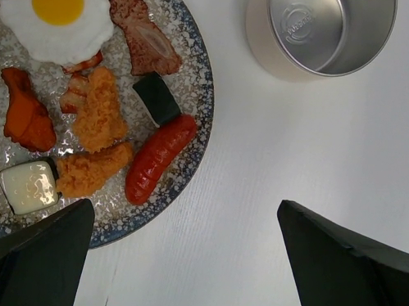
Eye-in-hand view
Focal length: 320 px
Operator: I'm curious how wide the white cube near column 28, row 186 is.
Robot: 1.8 in
